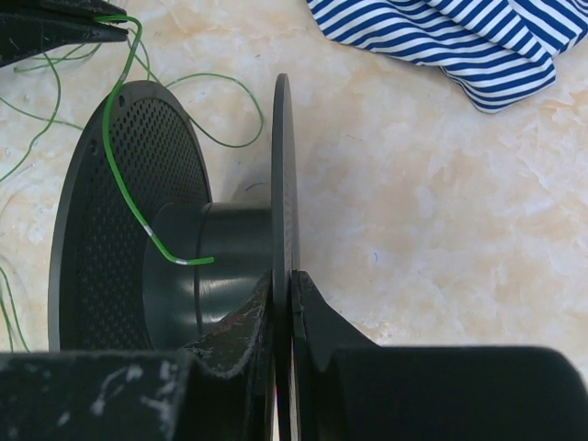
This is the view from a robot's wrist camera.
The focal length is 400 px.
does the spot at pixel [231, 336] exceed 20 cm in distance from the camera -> no
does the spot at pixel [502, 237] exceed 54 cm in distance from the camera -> no
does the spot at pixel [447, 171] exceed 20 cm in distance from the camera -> yes
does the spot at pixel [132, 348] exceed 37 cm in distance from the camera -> no
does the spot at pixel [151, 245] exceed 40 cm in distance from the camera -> no
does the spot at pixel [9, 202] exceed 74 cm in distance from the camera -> no
